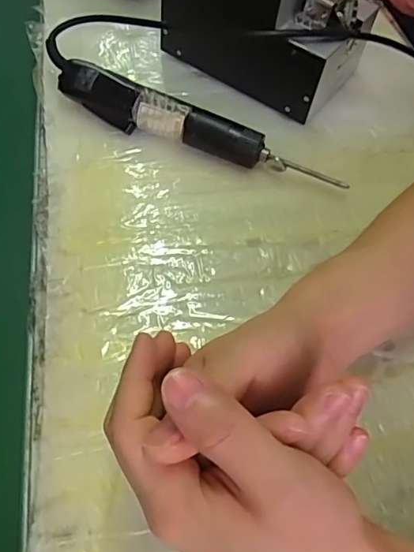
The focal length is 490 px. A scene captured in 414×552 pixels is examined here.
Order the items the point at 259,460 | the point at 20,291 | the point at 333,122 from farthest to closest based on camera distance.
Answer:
the point at 20,291 > the point at 333,122 > the point at 259,460

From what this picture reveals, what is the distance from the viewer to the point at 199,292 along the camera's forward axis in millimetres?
375

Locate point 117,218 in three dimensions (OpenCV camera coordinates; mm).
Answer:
(-74, -48, 405)

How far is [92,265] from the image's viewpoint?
14.88 inches

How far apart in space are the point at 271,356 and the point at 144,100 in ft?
0.949

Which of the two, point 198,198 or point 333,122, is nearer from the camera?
point 198,198

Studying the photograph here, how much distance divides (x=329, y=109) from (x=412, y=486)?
1.164 feet

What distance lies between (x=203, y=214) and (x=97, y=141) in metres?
0.126

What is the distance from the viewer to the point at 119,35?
533mm

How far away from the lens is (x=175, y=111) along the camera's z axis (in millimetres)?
428

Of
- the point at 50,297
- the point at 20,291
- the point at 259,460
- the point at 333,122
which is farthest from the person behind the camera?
the point at 20,291

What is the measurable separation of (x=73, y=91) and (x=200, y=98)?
125 mm

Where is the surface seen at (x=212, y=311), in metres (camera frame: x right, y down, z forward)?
(0.004, 0.026, 0.368)

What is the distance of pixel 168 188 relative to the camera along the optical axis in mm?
424

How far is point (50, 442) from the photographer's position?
1.035 ft

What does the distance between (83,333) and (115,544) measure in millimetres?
131

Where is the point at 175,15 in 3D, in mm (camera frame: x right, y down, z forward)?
(-31, -260, 476)

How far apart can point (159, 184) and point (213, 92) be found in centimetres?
14.1

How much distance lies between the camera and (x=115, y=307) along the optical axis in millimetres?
361

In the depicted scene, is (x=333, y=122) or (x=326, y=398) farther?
(x=333, y=122)

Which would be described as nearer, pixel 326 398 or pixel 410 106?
pixel 326 398

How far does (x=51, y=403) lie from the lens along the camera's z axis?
0.326 meters

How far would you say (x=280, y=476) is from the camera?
182mm
